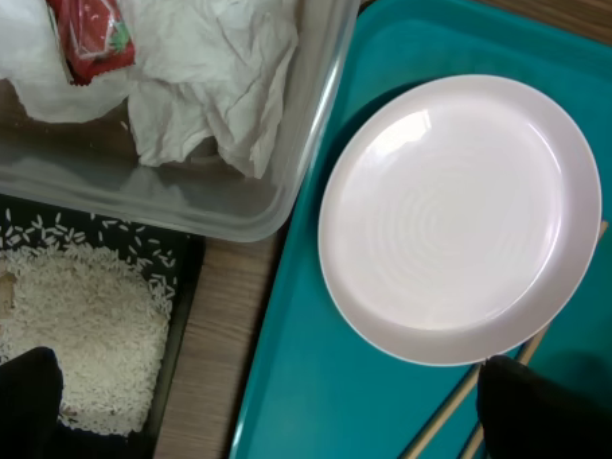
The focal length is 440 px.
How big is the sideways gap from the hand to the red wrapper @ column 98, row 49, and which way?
left 8.7 cm
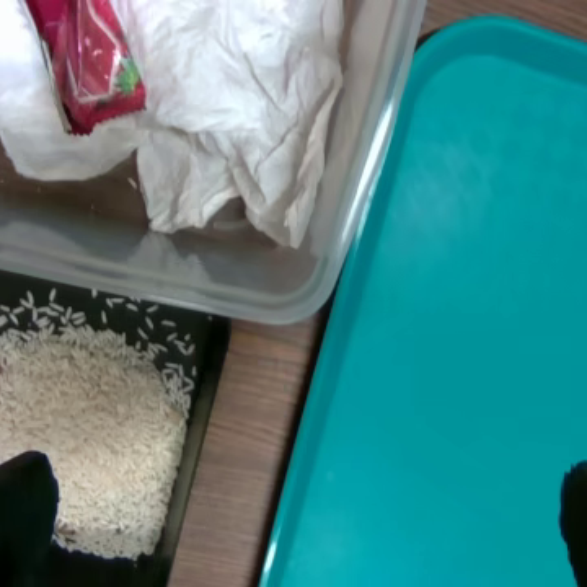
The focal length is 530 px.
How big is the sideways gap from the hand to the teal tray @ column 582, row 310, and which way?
right 15.4 cm
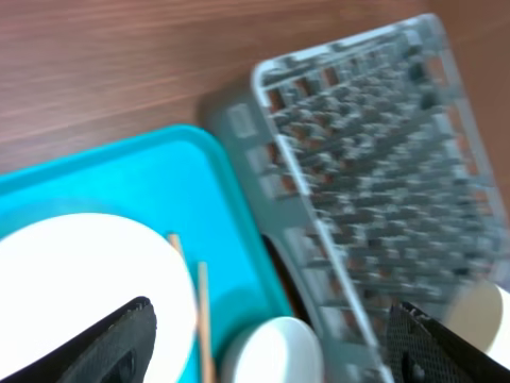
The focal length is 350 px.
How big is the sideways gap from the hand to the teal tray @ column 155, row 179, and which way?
left 11.9 cm
